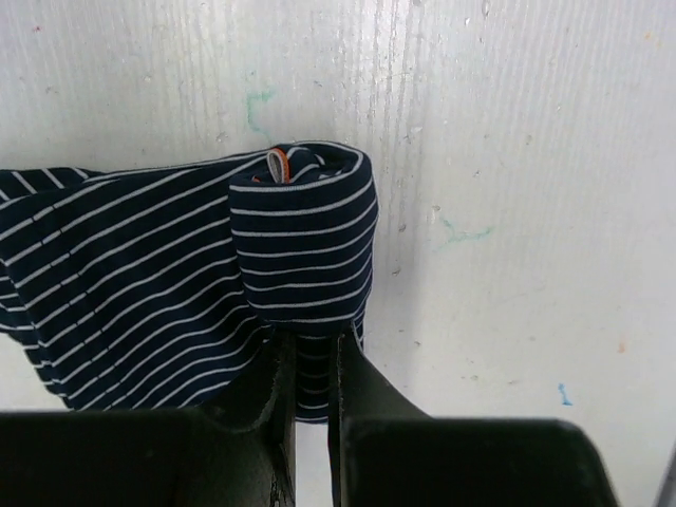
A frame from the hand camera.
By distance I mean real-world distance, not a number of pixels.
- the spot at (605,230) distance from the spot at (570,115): 0.054 meters.
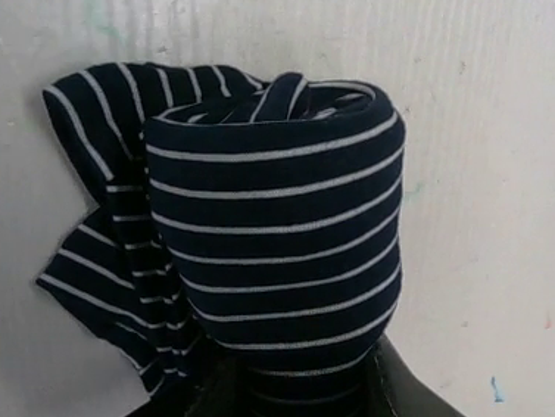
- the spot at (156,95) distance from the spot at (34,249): 0.042 meters.
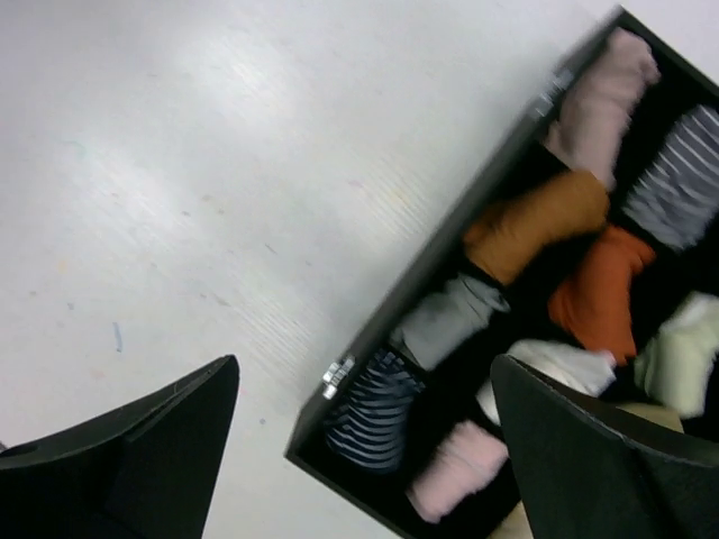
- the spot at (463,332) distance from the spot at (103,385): 0.293 meters.
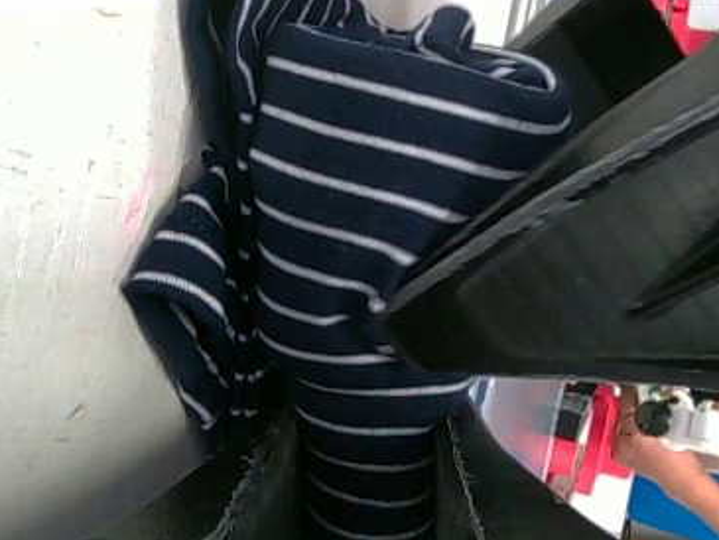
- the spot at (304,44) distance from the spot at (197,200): 0.027 meters.
